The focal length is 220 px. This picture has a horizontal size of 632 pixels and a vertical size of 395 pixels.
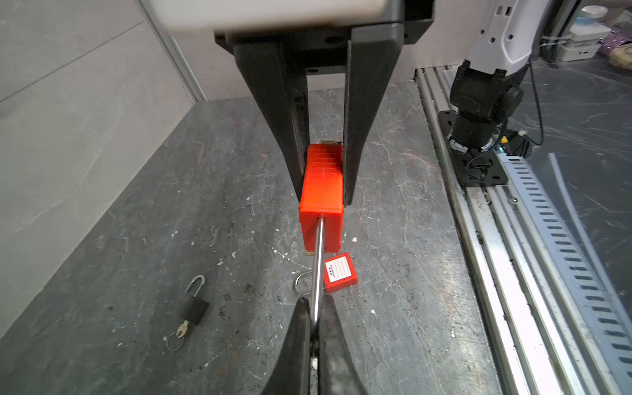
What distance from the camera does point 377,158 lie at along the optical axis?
1.491ft

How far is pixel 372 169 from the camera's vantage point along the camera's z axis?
0.438 meters

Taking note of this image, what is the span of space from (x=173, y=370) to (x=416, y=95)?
684mm

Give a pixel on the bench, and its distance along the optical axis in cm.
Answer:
[171,239], 41.5 cm

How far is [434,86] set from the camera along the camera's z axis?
0.578 m

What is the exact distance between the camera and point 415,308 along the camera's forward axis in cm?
28.0

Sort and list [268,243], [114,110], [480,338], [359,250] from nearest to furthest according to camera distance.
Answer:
[480,338], [359,250], [268,243], [114,110]

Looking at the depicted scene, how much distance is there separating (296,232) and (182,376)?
226mm

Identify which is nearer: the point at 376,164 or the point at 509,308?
the point at 509,308

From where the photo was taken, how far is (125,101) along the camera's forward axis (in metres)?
0.565

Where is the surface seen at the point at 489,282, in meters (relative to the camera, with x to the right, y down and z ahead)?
(0.224, 0.115, 0.284)

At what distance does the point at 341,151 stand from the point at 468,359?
277 millimetres

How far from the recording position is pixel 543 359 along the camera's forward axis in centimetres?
23.3

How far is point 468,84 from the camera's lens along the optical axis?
333 millimetres

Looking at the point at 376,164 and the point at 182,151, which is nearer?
the point at 376,164

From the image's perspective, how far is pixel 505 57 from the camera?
28.5 centimetres

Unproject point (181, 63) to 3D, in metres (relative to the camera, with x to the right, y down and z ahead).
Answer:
(-0.430, -0.371, 0.711)

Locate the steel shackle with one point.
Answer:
(316,273)

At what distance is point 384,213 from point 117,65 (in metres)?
0.709

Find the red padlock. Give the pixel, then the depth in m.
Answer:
(321, 205), 0.100 m
